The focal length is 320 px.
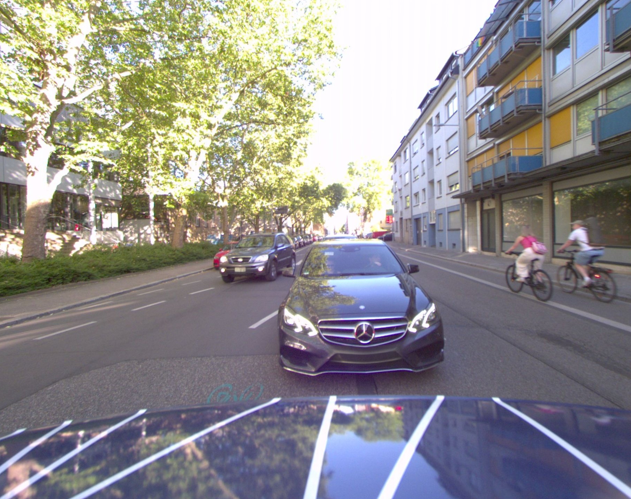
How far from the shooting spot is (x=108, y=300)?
9.73 meters

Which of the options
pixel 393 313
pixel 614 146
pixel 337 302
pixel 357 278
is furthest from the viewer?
pixel 614 146

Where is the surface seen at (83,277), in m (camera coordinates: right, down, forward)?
(-7.91, 0.92, 11.50)

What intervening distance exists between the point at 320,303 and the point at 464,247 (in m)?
20.2

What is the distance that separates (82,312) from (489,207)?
18.8 meters

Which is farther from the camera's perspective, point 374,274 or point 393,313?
point 374,274

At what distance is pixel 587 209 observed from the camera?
1579cm

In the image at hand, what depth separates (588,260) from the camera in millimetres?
6845

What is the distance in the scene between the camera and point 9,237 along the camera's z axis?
1732cm

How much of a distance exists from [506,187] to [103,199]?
32.9 metres

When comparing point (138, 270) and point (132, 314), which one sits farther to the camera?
point (138, 270)

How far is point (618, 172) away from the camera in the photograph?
9.13 meters

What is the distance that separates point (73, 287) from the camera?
11.1 meters

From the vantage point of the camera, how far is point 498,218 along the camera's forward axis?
645 inches

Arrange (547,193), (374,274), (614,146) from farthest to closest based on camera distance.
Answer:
(547,193) > (614,146) > (374,274)

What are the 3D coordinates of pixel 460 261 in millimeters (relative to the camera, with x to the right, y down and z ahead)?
(7840, 645, 16501)

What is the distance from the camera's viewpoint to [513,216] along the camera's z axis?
52.7 feet

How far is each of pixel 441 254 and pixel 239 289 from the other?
1571 cm

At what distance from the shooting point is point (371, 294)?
390 cm

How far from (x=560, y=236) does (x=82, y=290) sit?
1774 centimetres

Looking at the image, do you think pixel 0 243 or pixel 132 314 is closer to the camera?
pixel 132 314

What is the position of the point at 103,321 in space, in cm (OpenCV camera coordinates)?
(-453, 155, 724)

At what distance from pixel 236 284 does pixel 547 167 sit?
13.1 m
